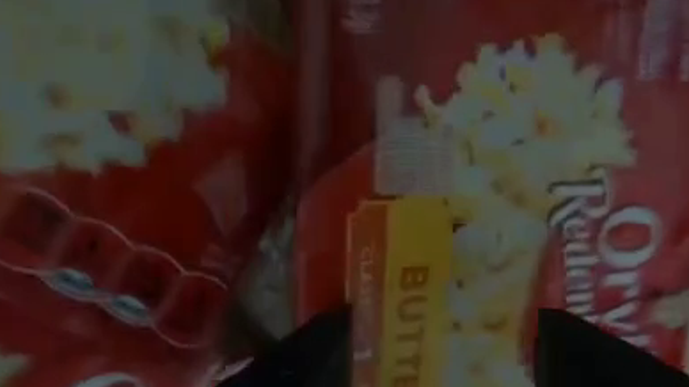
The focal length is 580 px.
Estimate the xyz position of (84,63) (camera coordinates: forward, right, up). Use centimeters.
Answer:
(10.8, -4.6, 2.3)

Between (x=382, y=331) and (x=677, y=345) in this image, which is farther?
(x=677, y=345)

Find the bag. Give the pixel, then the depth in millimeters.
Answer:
(538,142), 124 millimeters

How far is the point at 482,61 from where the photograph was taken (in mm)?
118

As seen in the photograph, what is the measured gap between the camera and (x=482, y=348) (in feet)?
0.42

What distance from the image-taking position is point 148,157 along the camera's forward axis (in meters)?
0.11

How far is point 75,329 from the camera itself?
0.12 metres

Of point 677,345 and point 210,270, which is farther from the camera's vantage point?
point 677,345

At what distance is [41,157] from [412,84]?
70 mm

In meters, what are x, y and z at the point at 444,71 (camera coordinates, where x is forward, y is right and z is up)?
(0.117, 0.020, 0.024)

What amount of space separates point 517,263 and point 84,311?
0.09 metres

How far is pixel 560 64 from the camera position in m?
0.12

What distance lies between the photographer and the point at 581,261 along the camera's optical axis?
132 mm

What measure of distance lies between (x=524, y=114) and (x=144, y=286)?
3.39 inches

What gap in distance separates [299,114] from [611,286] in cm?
8.7

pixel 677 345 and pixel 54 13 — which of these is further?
pixel 677 345

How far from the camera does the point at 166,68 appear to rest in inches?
4.36

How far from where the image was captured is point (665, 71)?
0.13 meters
